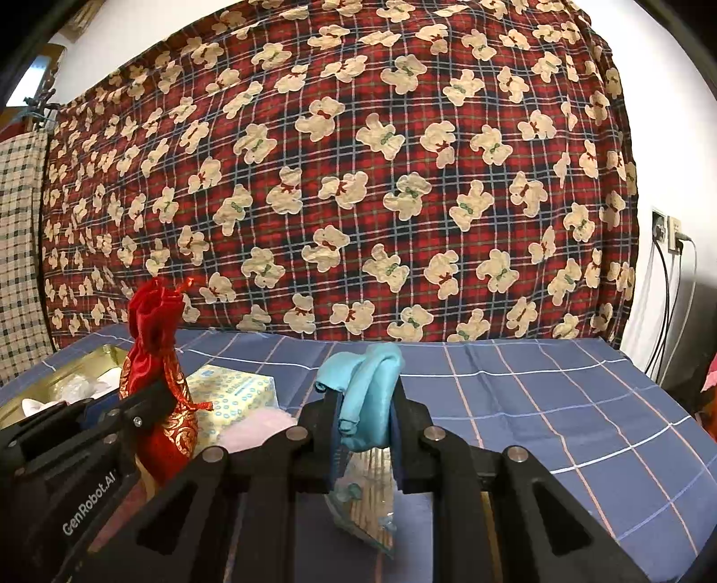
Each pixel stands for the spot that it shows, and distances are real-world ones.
Distance (point (277, 321), point (470, 371)): 322 millimetres
estimated 3D distance, point (184, 215) to point (261, 154): 176 millimetres
deeper of point (455, 212) and point (277, 321): Point (277, 321)
less depth (point (501, 286) vs point (470, 371)): Point (470, 371)
point (184, 215) depth: 390 millimetres
point (261, 154) depth (from camera): 356 millimetres
